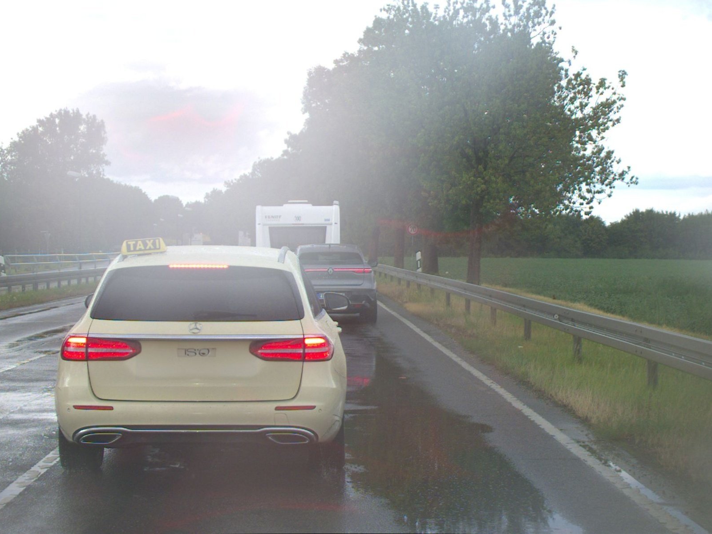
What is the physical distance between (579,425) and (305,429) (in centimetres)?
441

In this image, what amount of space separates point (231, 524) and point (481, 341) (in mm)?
14105

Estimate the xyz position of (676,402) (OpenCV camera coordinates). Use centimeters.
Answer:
(280, 117, 1334)

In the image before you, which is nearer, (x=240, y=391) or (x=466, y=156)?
(x=240, y=391)

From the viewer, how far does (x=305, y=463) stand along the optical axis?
882cm

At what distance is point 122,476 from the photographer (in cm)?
883

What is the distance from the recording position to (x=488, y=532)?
8.17m

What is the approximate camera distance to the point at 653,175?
5645 centimetres

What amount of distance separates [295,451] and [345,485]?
2.26 feet

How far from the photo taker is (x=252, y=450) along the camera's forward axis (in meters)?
8.84

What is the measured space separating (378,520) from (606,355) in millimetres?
10476

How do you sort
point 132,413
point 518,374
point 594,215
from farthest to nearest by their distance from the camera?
point 594,215 > point 518,374 > point 132,413

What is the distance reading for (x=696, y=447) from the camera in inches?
430

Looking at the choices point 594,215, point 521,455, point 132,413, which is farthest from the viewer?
point 594,215

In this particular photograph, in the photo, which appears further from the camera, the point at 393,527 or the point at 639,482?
the point at 639,482

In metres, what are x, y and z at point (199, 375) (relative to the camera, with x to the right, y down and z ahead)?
(-0.92, 0.63, 8.92)

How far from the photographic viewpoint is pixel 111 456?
348 inches

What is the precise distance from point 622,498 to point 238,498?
2.27m

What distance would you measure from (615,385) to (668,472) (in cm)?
518

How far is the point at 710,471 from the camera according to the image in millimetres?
9799

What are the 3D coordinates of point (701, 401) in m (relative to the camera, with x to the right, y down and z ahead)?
(3.19, 1.23, 14.10)

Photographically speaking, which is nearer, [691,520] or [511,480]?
[691,520]

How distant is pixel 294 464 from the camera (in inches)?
347
